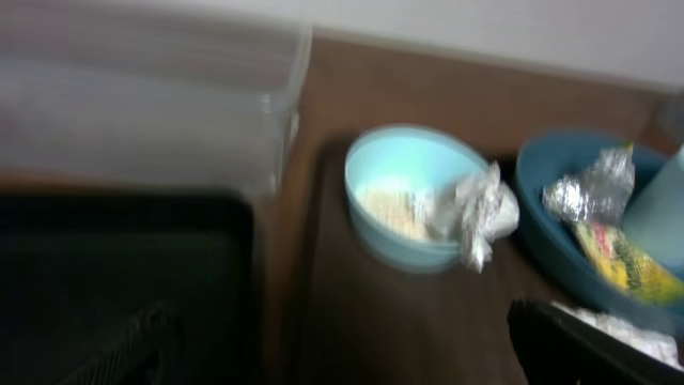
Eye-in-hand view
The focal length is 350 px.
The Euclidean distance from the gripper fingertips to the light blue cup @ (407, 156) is 237 millimetres.
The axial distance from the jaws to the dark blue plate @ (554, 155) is 258 millimetres.
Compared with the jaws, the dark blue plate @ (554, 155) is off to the right.
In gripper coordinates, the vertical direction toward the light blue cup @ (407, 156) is down.
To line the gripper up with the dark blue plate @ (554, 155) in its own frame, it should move 211 millimetres to the right and 46 millimetres down.
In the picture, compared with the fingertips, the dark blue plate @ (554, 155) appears higher.
